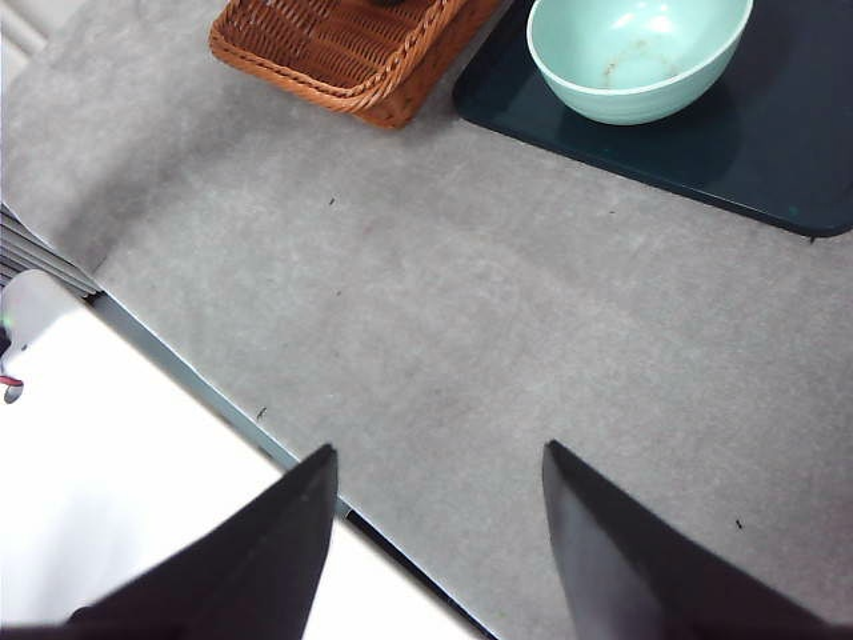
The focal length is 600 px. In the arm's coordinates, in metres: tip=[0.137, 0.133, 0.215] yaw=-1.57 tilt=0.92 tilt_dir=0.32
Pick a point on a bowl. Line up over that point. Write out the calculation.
Bowl: at (637, 52)
Where the gripper would land: (592, 561)
Error right in the image ~ 0.066 m
Error up in the image ~ 0.303 m
Image right, in the arm's axes = (cos(yaw), sin(yaw)) = (cos(-1.57), sin(-1.57)) = (0.001, -1.000)
Image up, in the arm's axes = (-sin(yaw), cos(yaw)) = (1.000, 0.001)
Move = error right * image right + error up * image up = 0.066 * (0.001, -1.000) + 0.303 * (1.000, 0.001) = (0.303, -0.066) m
New position = tip + move = (0.137, 0.133) + (0.303, -0.066) = (0.440, 0.067) m
Length of the move = sqrt(0.303**2 + (-0.066)**2) = 0.310 m
Lined up before moving (within 0.02 m)? 0.310 >= 0.02, so no
